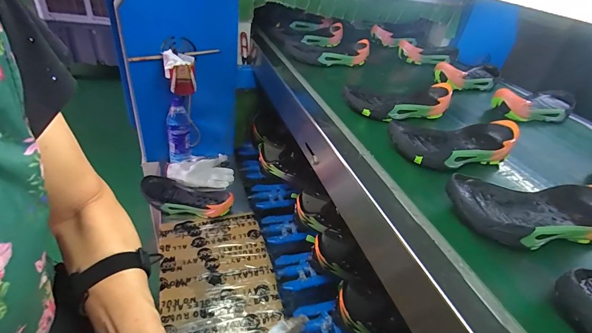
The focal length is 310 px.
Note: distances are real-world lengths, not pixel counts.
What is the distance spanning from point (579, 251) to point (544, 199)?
72 millimetres

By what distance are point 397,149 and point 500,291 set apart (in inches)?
8.87

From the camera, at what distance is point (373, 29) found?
1003mm

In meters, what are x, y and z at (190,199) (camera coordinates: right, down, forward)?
(-0.289, 0.090, 0.844)

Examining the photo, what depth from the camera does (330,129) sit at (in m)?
0.530

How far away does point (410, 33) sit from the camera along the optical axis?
1079 mm

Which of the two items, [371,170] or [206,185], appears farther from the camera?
[206,185]

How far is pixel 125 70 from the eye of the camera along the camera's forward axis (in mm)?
818

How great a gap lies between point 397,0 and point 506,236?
0.862 metres

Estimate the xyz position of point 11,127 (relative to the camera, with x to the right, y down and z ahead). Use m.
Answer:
(-0.176, -0.024, 0.191)

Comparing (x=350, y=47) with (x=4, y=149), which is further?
(x=350, y=47)

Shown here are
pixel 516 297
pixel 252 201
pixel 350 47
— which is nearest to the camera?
pixel 516 297

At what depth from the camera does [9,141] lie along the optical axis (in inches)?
7.62

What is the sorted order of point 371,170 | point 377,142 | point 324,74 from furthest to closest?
point 324,74, point 377,142, point 371,170

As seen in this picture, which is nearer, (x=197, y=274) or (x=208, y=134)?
(x=197, y=274)

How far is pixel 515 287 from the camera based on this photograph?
32.4cm

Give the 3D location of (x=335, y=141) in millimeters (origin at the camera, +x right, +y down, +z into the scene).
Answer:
(64, -39, 493)

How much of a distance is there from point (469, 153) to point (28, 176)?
0.517m

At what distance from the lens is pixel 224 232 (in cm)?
78.9

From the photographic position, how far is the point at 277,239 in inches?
33.06

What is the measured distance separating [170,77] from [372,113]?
0.517 meters

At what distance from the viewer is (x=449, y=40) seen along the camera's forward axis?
44.34 inches

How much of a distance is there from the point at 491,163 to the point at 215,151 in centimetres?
80.1
